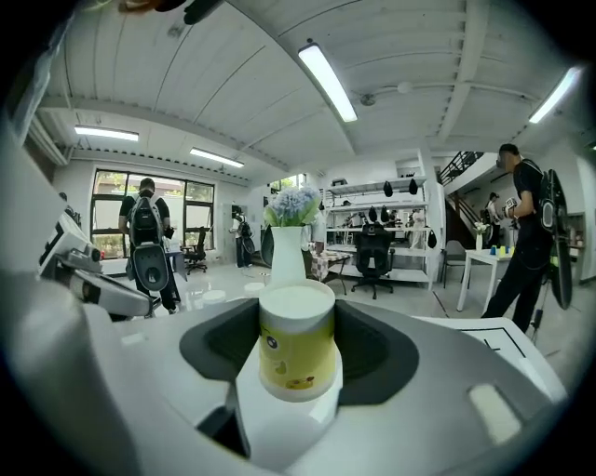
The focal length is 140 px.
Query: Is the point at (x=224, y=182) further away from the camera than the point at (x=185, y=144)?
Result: Yes.
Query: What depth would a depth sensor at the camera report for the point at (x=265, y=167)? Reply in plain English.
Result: 400 centimeters from the camera.
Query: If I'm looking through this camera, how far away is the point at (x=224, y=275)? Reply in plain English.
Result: That's 290 centimeters.
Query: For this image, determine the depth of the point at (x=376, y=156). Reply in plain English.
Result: Maybe 281 centimeters.
